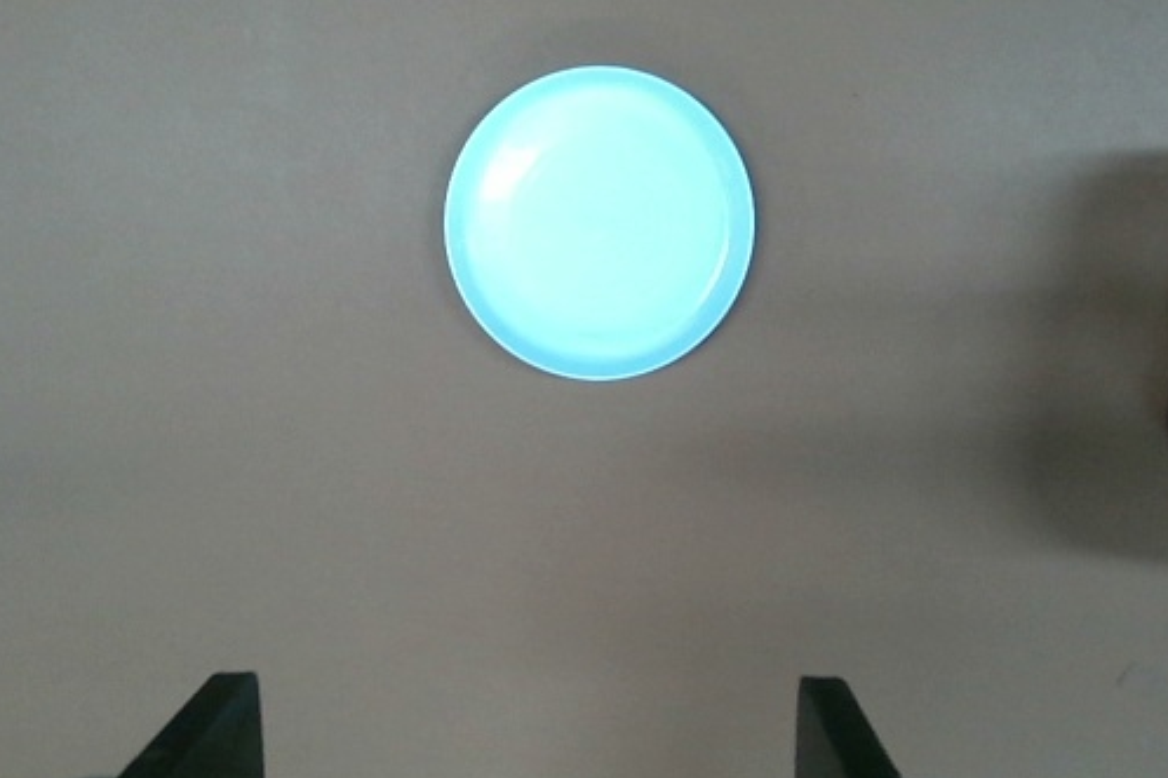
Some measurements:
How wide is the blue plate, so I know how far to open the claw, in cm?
18.6 cm or so.
